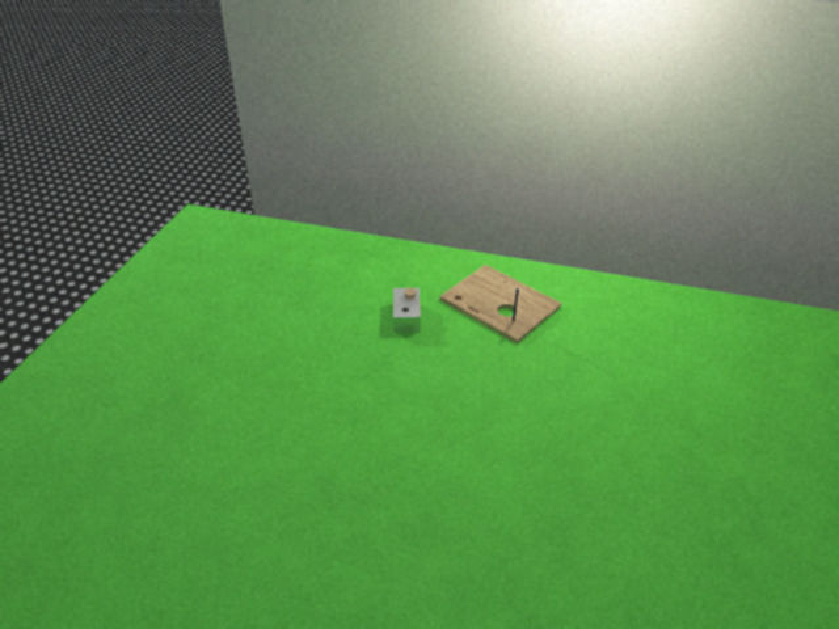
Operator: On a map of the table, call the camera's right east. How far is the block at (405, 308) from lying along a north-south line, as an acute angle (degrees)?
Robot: Roughly 2°
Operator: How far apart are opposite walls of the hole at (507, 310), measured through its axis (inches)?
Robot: Roughly 1.3 inches
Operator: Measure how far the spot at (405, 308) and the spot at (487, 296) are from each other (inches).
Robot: Roughly 6.1 inches
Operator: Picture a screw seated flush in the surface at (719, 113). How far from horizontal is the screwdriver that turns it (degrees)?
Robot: Roughly 0°
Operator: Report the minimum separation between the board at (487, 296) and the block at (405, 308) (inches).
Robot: Roughly 1.5 inches
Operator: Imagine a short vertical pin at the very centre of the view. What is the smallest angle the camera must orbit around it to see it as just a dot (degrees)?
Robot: Roughly 50°
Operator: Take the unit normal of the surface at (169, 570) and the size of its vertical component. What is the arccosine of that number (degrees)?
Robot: Roughly 0°
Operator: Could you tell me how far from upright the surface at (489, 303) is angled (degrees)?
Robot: Roughly 90°
